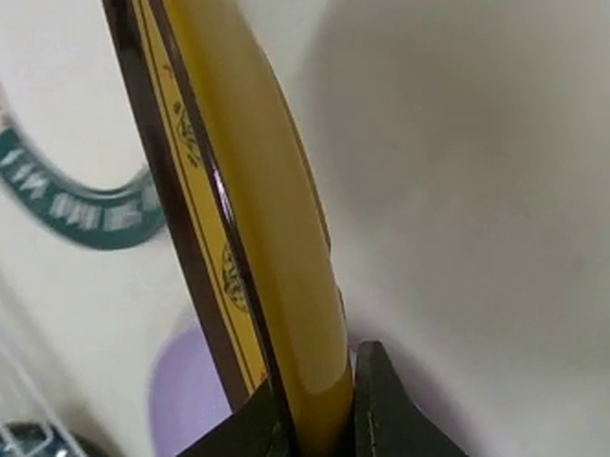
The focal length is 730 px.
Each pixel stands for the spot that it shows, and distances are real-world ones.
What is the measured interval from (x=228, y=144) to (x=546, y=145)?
0.478ft

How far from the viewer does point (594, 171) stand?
0.209 m

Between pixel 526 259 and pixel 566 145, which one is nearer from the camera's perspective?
pixel 566 145

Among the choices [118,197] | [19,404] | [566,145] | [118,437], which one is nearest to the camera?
[566,145]

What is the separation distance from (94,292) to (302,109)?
203 mm

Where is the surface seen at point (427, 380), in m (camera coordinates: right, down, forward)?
(0.048, 0.060, 0.281)

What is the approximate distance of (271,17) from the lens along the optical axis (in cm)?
26.6

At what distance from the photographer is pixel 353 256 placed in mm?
282

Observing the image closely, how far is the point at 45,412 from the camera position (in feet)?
1.682

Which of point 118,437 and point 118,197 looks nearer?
point 118,197

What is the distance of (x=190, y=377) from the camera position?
36.1cm

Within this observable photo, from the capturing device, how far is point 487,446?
0.894 feet

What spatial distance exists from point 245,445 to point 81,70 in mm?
268

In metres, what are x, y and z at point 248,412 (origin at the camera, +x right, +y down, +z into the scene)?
(-0.008, 0.026, 0.102)

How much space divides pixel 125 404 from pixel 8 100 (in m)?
0.189

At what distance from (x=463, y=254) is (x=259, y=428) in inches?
6.50

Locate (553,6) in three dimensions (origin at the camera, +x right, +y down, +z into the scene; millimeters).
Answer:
(70, -62, 200)

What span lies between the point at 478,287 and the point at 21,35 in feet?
0.772

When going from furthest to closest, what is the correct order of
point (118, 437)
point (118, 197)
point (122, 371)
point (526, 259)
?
point (118, 437)
point (122, 371)
point (118, 197)
point (526, 259)

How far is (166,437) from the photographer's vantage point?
38.9 cm

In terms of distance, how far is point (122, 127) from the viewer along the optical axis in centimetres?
32.2

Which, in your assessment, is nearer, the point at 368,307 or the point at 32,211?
the point at 368,307

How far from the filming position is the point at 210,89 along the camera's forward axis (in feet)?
0.320
